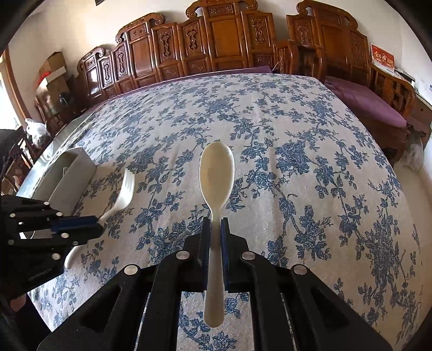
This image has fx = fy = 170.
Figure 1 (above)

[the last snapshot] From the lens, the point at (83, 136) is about 42.7 centimetres away.
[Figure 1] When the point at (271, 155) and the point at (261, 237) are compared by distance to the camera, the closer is the point at (261, 237).
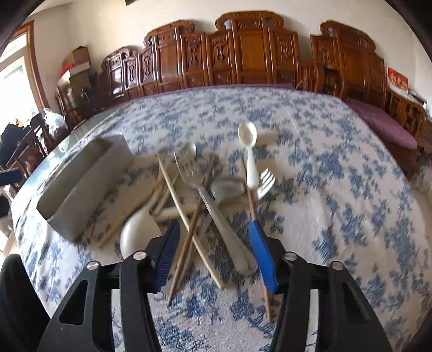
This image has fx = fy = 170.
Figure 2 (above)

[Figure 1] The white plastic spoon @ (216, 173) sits 14.9 centimetres from the camera.
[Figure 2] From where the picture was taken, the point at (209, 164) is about 24.8 centimetres away.
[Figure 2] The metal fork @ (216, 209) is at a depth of 17.3 centimetres.
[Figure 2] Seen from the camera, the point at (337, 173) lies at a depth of 19.5 centimetres.
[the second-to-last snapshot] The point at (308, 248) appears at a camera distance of 12.9 centimetres.
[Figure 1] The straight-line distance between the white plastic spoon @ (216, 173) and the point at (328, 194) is 13.1 centimetres.
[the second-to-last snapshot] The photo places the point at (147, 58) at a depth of 100.4 centimetres.
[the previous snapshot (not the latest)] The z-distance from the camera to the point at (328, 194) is 16.0 centimetres.
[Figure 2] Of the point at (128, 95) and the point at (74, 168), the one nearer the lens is the point at (74, 168).
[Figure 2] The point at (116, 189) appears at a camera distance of 23.7 centimetres.
